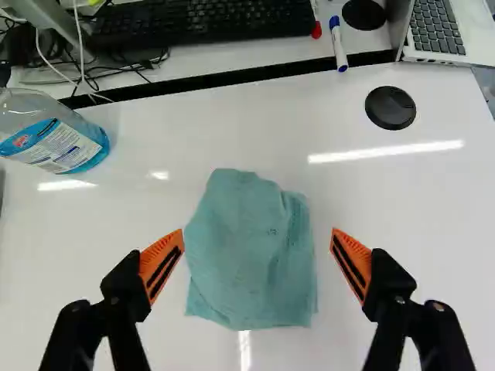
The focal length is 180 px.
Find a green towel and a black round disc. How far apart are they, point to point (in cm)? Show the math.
Green towel: pixel (251, 256), depth ≈ 25.7 cm
Black round disc: pixel (390, 107), depth ≈ 33.1 cm
Difference in the image plane ≈ 35.0 cm
Depth difference = 33.1 - 25.7 = 7.4 cm
Straight-line distance = sqrt(difference in the image plane^2 + depth difference^2) = sqrt(35.0^2 + 7.4^2) = 35.8 cm
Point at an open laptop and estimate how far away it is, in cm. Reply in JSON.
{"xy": [439, 30], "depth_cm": 33.9}
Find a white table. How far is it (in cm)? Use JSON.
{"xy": [433, 224], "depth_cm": 29.0}
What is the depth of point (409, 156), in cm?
31.4
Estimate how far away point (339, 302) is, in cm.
27.4
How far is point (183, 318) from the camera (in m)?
0.279
